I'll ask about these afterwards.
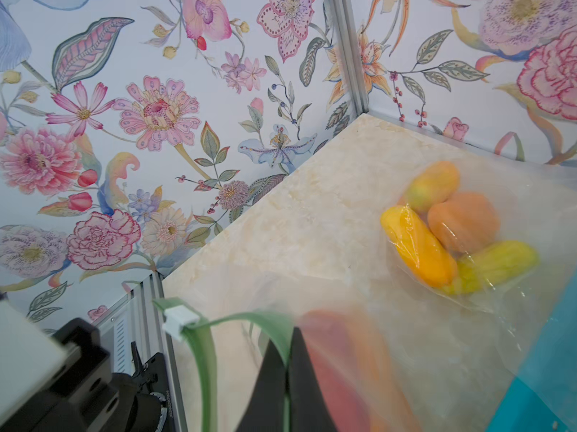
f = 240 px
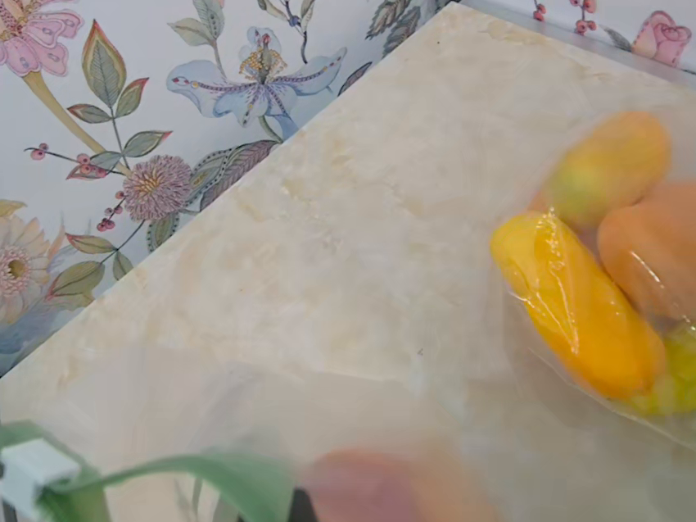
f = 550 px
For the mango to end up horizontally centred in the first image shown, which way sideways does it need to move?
left

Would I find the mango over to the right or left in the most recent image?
right

